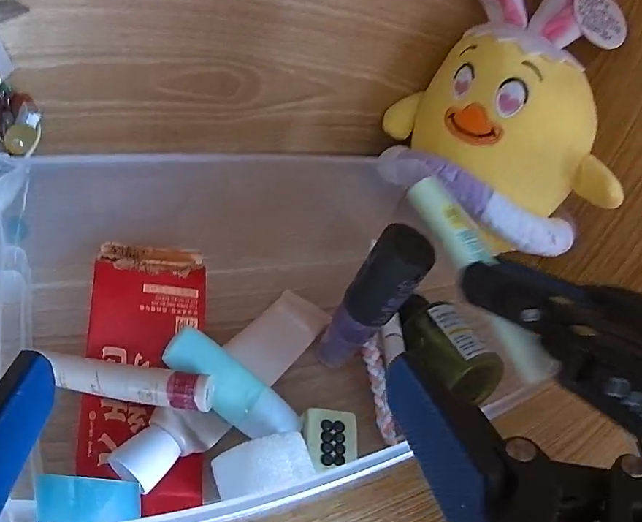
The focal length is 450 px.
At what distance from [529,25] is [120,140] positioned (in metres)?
0.341

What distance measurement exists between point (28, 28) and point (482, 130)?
12.29 inches

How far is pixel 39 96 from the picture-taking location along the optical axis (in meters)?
0.241

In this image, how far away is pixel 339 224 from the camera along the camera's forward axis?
29.1cm

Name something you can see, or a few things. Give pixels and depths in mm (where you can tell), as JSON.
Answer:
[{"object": "clear bin", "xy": [149, 199]}, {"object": "mahjong tile", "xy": [329, 438], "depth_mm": 195}, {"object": "red carton", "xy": [142, 339], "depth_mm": 190}]

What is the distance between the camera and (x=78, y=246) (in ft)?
0.693

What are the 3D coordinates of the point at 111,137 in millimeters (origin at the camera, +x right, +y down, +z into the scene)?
(-149, -90, 289)

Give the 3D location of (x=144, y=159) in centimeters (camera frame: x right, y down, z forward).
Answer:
(-8.1, -4.8, 19.3)

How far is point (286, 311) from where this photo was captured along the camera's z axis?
24.6cm

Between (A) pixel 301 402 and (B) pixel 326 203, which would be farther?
(B) pixel 326 203

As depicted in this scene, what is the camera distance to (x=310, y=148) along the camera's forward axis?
0.389 metres

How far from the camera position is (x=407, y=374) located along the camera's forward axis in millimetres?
108

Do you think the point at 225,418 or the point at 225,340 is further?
the point at 225,340

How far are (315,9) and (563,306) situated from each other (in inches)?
10.23

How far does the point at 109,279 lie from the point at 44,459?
9.1 centimetres

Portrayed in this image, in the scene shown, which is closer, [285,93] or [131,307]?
[131,307]

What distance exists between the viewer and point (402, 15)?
32.4 centimetres

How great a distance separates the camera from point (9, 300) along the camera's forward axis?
0.581 feet
